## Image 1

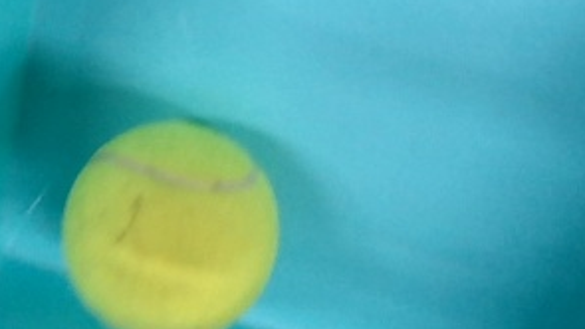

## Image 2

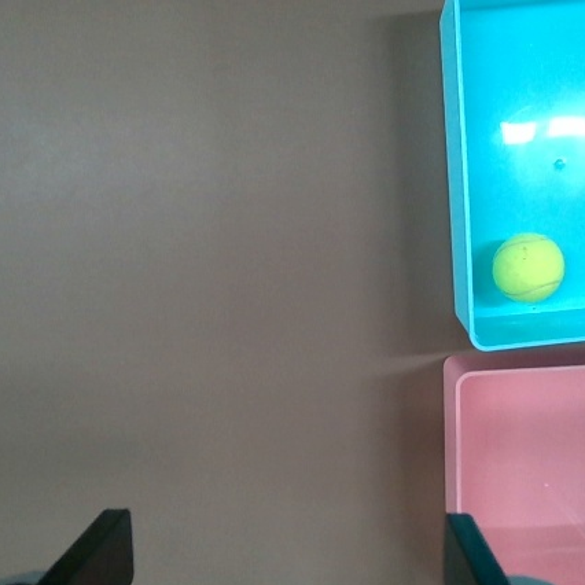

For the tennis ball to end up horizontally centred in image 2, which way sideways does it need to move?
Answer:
left
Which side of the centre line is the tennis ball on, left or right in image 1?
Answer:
left
